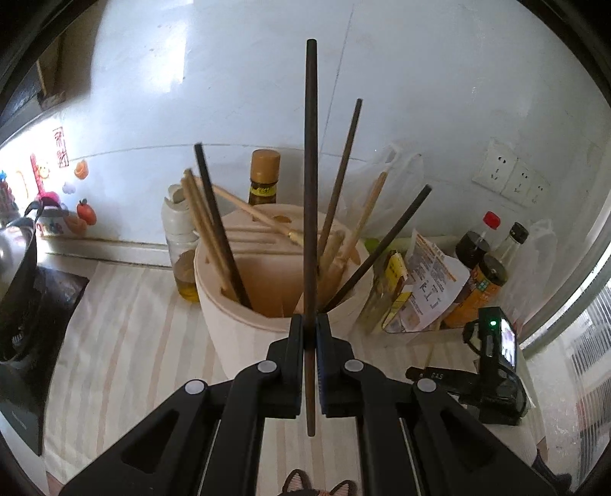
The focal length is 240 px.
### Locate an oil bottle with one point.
183,260

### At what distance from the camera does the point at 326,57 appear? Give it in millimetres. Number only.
189

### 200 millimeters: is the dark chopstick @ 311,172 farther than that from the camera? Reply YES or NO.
NO

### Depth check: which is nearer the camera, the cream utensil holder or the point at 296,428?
cream utensil holder

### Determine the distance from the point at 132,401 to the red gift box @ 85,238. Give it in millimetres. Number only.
Can't see any red gift box

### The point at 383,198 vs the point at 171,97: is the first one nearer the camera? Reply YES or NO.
NO

